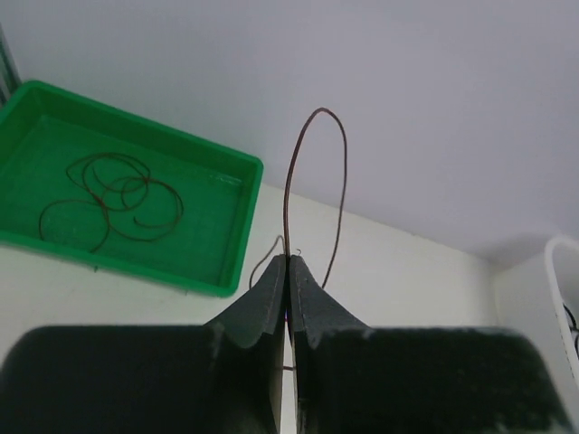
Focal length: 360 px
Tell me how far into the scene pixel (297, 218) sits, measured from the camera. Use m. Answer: ~0.65 m
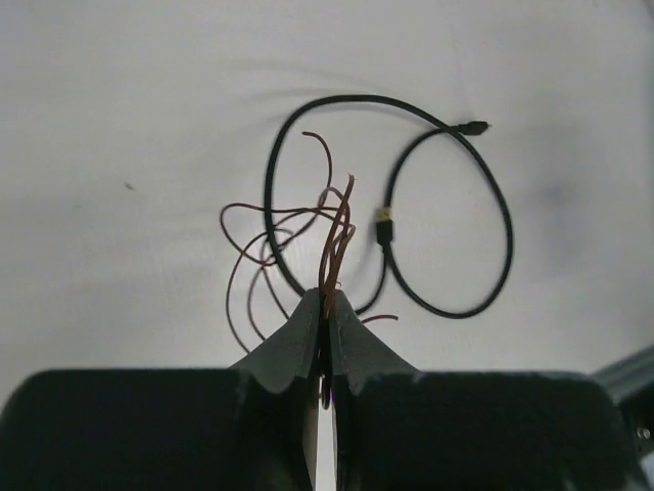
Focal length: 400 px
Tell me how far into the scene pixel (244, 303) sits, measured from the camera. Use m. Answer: ~0.30 m
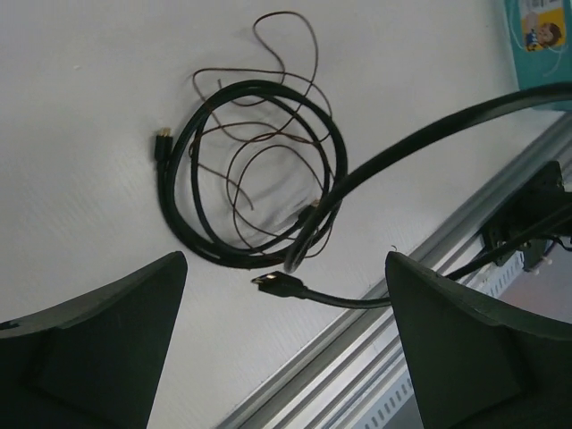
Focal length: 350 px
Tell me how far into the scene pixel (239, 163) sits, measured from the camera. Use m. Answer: ~0.30 m
